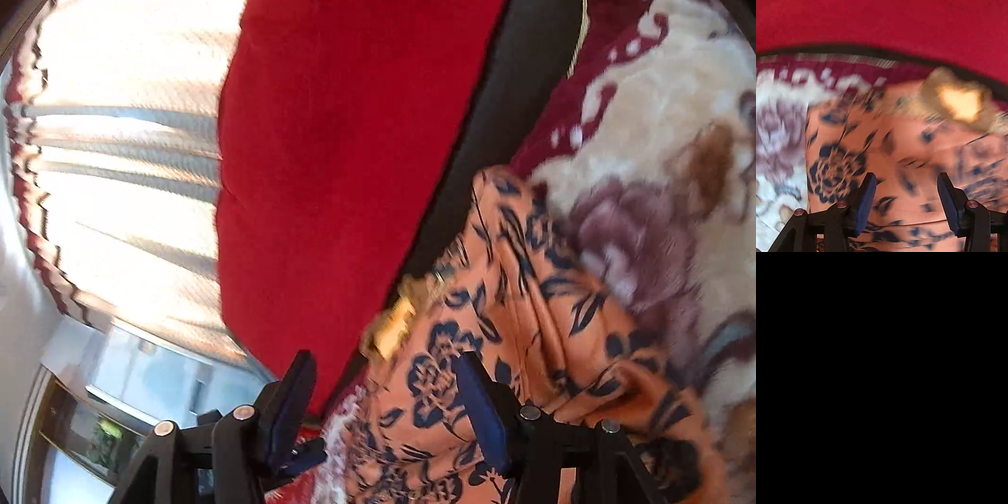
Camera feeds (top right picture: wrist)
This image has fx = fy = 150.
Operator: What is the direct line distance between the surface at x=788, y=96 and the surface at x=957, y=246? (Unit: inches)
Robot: The direct distance between the surface at x=788, y=96 and the surface at x=957, y=246 works out to 15.6in.
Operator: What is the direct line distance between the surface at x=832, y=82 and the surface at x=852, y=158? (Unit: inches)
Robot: The direct distance between the surface at x=832, y=82 and the surface at x=852, y=158 works out to 5.8in.
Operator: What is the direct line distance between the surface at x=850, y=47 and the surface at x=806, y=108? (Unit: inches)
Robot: The direct distance between the surface at x=850, y=47 and the surface at x=806, y=108 works out to 6.8in.
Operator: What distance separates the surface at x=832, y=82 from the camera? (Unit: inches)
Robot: Relative to the camera, the surface at x=832, y=82 sits at a depth of 10.3in.
